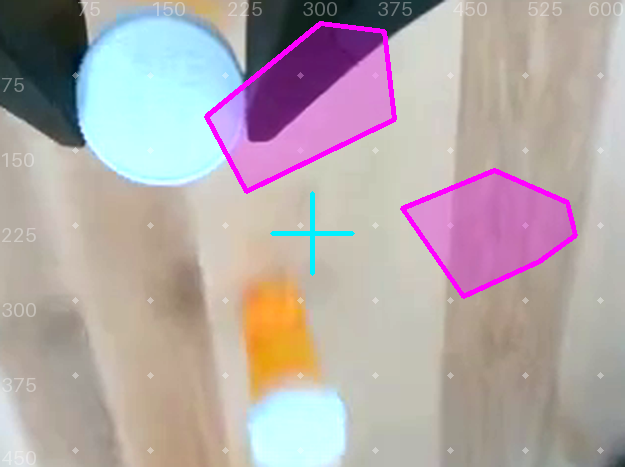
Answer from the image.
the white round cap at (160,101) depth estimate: 94 mm
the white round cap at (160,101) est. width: 26 mm
